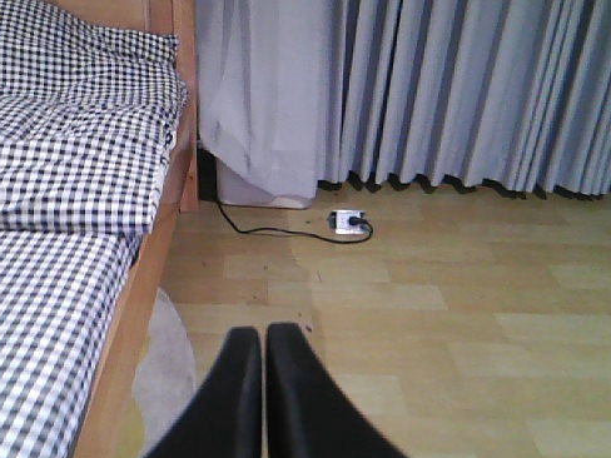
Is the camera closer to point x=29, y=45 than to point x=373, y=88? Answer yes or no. Yes.
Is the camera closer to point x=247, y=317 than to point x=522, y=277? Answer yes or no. Yes.
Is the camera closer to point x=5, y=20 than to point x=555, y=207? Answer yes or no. Yes.
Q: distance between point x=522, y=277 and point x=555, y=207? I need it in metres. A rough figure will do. 0.5 m.
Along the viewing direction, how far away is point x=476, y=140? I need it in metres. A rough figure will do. 2.3 m.
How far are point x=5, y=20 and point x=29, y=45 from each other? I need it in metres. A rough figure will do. 0.1 m.
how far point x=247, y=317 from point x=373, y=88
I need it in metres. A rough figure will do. 1.0 m.
